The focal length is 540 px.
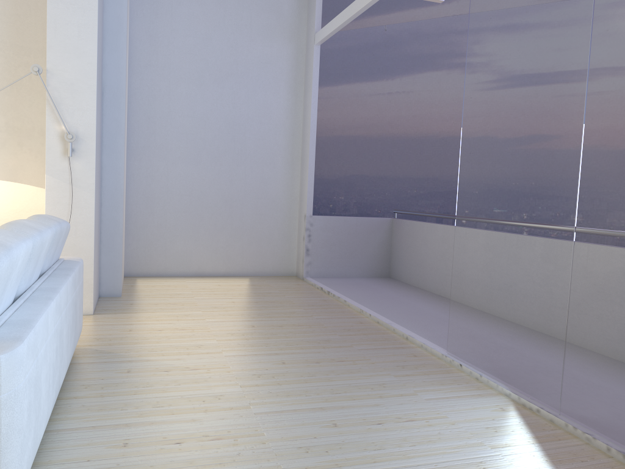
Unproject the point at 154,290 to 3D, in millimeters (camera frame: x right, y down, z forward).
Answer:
(-1581, 557, 5402)

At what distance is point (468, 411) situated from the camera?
2679mm

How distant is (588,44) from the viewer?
2474 millimetres

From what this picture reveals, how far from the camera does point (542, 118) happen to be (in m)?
2.74

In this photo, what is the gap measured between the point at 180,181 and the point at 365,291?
2466mm

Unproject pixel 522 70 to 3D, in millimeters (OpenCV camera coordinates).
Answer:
(1123, -875, 2891)

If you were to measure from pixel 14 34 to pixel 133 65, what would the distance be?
59.8 inches

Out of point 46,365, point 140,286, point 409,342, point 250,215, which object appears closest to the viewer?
point 46,365

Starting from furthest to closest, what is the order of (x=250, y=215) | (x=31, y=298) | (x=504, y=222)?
(x=250, y=215)
(x=504, y=222)
(x=31, y=298)

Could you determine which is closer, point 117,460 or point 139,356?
point 117,460

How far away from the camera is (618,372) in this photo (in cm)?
228

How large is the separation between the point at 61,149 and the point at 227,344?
197cm

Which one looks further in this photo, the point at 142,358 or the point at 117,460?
the point at 142,358

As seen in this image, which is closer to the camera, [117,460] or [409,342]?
[117,460]

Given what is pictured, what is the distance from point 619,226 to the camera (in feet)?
7.53

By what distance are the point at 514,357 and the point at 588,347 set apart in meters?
0.52

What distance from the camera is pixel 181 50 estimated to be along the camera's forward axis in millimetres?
6112

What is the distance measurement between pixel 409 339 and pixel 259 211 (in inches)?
123

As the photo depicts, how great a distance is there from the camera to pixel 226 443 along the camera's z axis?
2.22 metres

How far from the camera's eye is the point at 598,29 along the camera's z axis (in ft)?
7.94

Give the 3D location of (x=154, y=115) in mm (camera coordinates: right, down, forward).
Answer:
(-1780, -1341, 6082)

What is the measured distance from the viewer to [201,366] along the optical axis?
3.17 meters

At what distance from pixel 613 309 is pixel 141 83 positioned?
208 inches
